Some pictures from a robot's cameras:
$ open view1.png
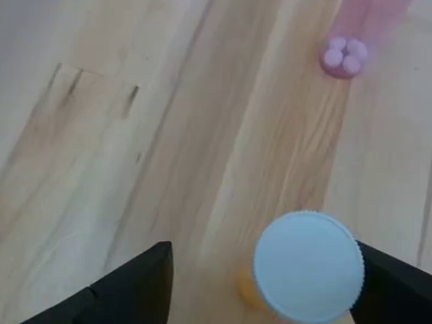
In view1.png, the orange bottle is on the right.
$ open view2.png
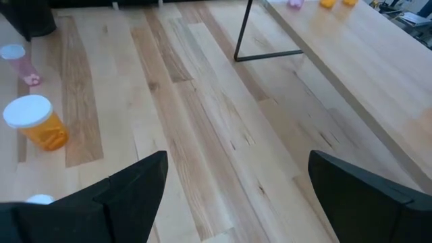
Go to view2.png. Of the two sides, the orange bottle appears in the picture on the left.
